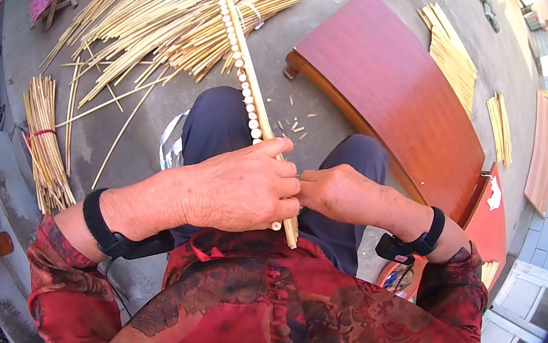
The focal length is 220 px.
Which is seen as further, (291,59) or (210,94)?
(291,59)

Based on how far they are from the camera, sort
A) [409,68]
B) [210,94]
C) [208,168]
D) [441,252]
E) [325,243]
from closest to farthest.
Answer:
[208,168] < [441,252] < [210,94] < [325,243] < [409,68]

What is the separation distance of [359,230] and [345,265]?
7.7 cm

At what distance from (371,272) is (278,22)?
1.057 metres

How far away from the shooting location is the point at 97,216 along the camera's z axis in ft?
0.511

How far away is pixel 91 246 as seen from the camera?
152 mm

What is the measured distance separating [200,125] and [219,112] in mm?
35

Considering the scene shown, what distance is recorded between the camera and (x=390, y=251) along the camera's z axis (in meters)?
0.277

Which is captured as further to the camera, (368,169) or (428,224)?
(368,169)

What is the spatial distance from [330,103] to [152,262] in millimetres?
880

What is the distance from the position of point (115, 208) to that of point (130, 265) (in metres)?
0.746

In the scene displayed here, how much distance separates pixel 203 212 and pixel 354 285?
0.191 metres

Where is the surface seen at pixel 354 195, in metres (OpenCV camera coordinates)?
(0.095, 0.029, 0.252)

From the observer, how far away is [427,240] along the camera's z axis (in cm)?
23.3

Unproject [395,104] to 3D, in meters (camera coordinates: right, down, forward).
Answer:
(0.376, -0.196, 0.590)

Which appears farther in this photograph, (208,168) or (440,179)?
(440,179)

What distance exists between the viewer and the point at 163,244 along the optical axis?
222 millimetres

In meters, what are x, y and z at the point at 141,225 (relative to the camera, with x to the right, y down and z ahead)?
(-0.119, 0.051, 0.174)

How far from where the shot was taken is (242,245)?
31.5 centimetres

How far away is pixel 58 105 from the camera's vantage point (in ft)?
1.917

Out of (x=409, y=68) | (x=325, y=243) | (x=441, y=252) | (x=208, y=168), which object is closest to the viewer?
(x=208, y=168)

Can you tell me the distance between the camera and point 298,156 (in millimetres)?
749

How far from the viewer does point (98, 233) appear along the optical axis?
0.503 ft
